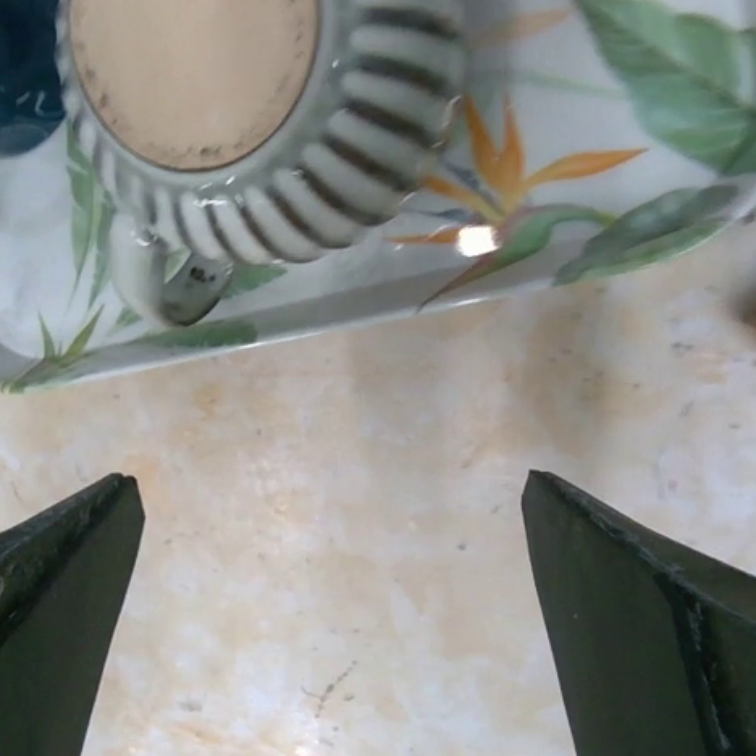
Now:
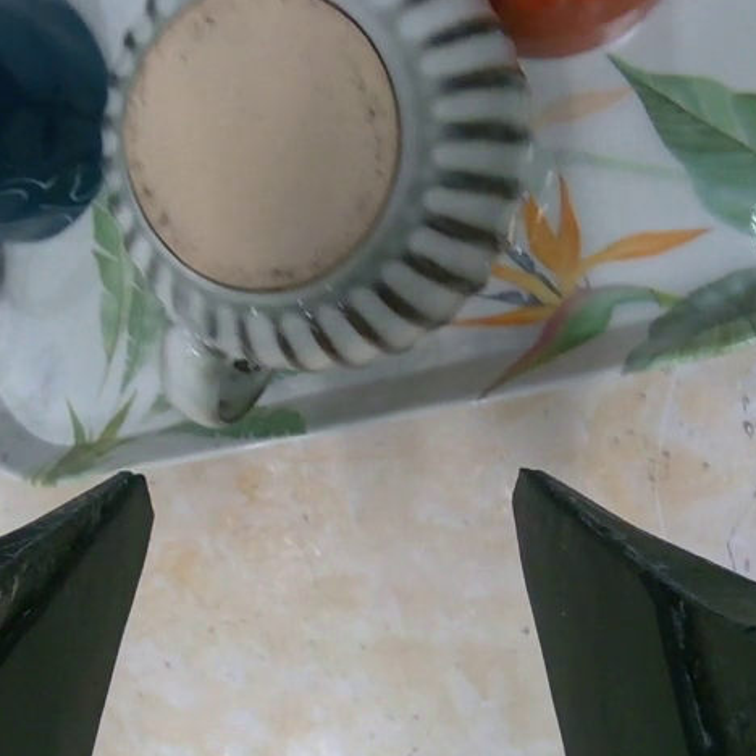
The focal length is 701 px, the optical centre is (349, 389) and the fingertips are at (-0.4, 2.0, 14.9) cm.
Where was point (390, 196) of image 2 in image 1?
[309, 77]
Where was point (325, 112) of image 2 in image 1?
out of view
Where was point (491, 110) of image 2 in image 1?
[414, 0]
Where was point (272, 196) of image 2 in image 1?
[201, 76]
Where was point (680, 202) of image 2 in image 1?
[620, 123]
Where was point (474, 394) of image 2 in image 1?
[413, 306]
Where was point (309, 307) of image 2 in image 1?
[237, 190]
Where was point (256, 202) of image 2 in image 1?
[187, 83]
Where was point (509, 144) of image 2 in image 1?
[434, 37]
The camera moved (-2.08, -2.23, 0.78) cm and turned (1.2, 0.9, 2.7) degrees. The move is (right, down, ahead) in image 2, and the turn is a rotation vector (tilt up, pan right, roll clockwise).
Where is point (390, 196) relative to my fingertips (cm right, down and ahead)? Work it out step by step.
Same point in image 1: (309, 77)
Lens distortion: small
Corrected for the turn = (309, 77) rotated by (-1.2, -0.9, -2.7) degrees = (284, 97)
Parallax in x = 284 - 390 = -106 px
Pixels from centre = 284 - 349 = -65 px
Depth = (focal length · move right - pixels from centre · move ahead) / parallax = (701 · (-2.08) - (-65) · 0.78) / (-106) = (-1458.08 - (-50.7)) / (-106) = -1407.38 / (-106) = 13.3 cm
Right of the camera = (x - centre x) · depth / focal length = (390 - 349) · 13.3 / 701 = 0.8 cm
Down from the camera = (y - centre y) · depth / focal length = (196 - 389) · 13.3 / 701 = -3.7 cm
Offset = (right, down, depth) - fingertips = (0.8, -3.7, 13.3) - (-0.4, 2.0, 14.9) = (1.2, -5.7, -1.6) cm
Between the fingers? no
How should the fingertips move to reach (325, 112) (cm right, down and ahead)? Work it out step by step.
Same point in image 1: out of view, so can't triangulate
Depth ≈ 13.1 cm
Right of the camera = (x - centre x) · depth / focal length = (325 - 349) · 13.1 / 701 = -0.4 cm
Down from the camera = (y - centre y) · depth / focal length = (112 - 389) · 13.1 / 701 = -5.2 cm
Offset = (right, down, depth) - fingertips = (-0.4, -5.2, 13.1) - (-0.4, 2.0, 14.9) = (0.0, -7.2, -1.8) cm
Between the fingers? no
